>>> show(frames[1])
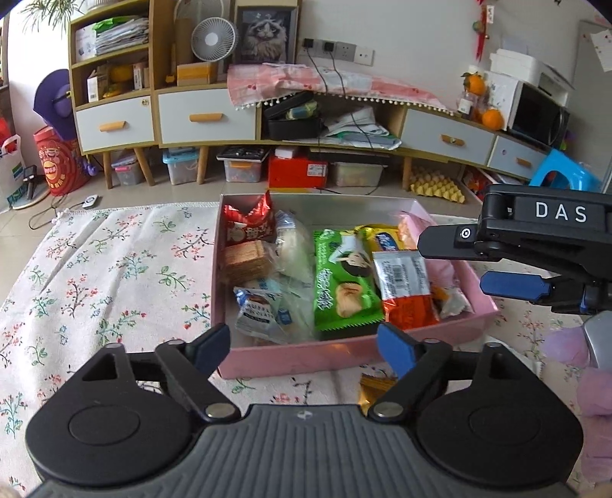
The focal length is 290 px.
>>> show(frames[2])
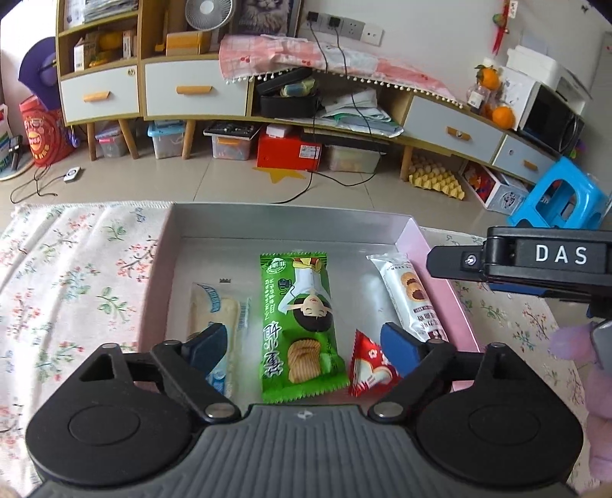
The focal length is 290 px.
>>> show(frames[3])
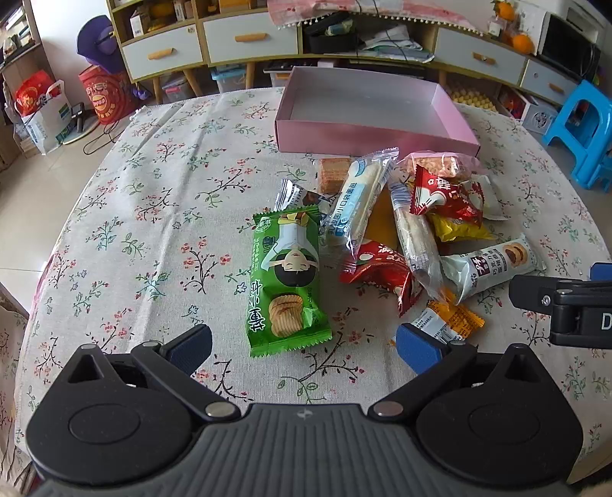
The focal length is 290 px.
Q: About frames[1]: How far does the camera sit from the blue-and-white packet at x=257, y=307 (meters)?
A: 0.19 m.
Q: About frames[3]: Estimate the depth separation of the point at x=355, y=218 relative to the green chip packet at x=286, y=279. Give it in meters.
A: 0.04 m.
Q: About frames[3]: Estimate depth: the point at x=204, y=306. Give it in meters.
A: 0.23 m.
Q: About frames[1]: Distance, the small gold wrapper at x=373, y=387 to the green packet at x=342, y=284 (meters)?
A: 0.09 m.
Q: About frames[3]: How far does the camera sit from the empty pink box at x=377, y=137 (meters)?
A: 0.30 m.
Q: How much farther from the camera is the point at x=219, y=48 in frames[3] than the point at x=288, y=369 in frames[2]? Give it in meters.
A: 0.70 m.
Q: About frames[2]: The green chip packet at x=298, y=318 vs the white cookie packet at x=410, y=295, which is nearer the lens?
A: The green chip packet.
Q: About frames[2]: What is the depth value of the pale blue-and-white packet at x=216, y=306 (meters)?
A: 0.21 m.
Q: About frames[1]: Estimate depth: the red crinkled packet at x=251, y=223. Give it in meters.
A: 0.28 m.
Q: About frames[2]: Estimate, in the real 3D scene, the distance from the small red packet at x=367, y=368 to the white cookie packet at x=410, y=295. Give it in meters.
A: 0.09 m.
